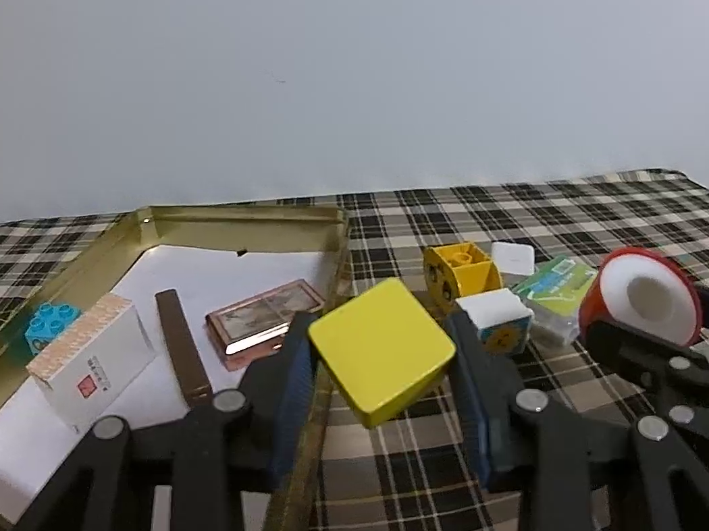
Query: To tow the blue toy brick at x=51, y=321 over to the white cube at x=500, y=328, which way should the robot drag it, right or left?
1) right 2) left
Result: 1)
Query: Should a rope on the tape roll be pulled rightwards to centre it in the frame?
1) yes 2) no
Result: 2)
Query: If a torch held at the camera lights two identical objects, which ends up lit more weakly, the white adapter or the brown bar?
1) the white adapter 2) the brown bar
Result: 1)
Query: If you pull the blue toy brick at x=51, y=321 toward the centre of the photo, on which side of it are you, right or left?
1) left 2) right
Result: 2)
Query: With the photo rotated by two full turns, is the white adapter to the right or left of the brown bar?
1) left 2) right
Result: 2)
Query: To bring the brown bar horizontally closer to the green-labelled packet at x=558, y=291, is moving it rightward in the image the wrong way?
1) no 2) yes
Result: 1)
